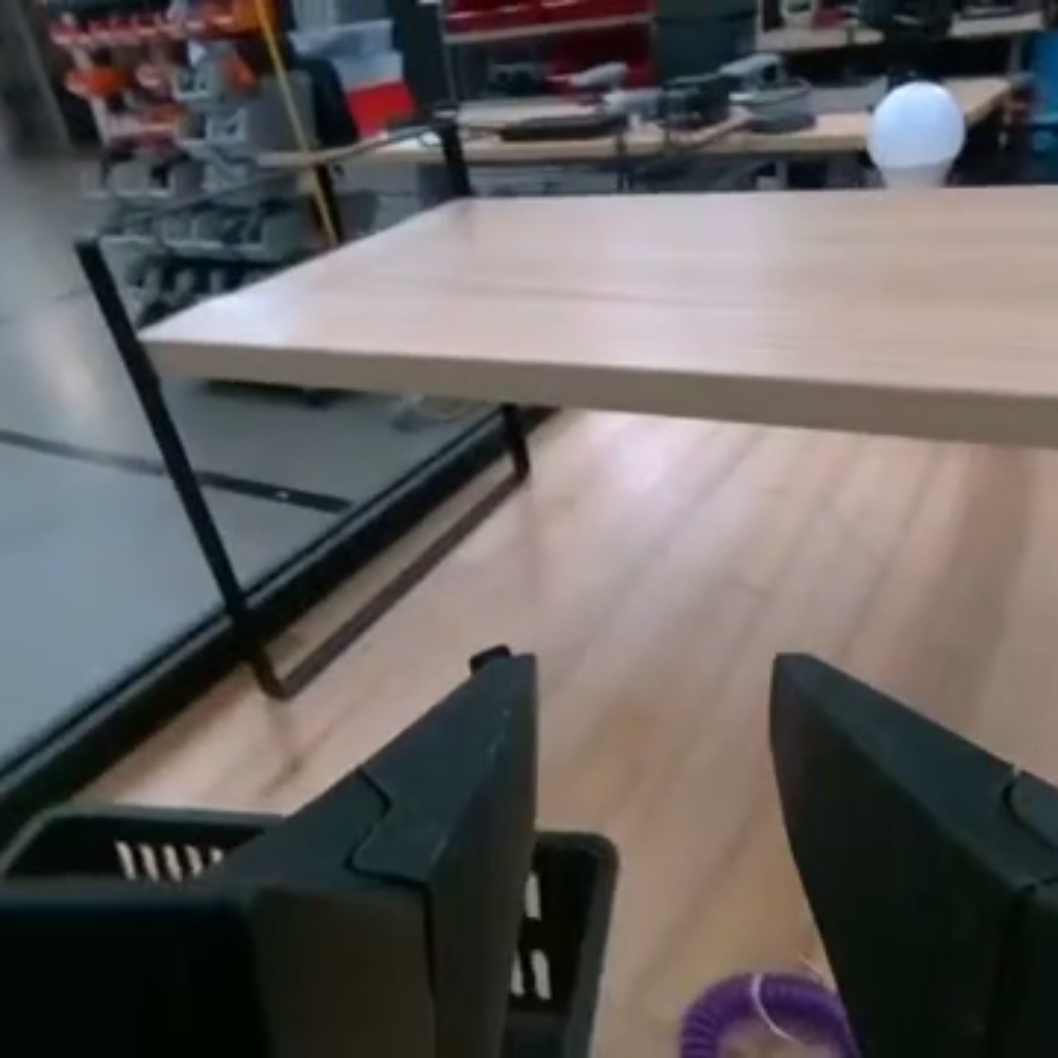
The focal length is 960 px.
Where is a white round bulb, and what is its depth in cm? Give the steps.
Location: (921, 127)
Endpoints: (871, 135), (965, 135)
Span in pixels = 965 - 871 = 94 px
Actual span ≈ 5.7 cm
Depth = focal length * actual span / span in pixels = 960 * 5.7 / 94 = 58.2 cm
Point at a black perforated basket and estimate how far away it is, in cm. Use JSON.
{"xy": [83, 841], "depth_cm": 25.2}
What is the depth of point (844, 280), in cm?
27.2
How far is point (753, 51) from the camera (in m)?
3.345
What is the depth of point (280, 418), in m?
2.915
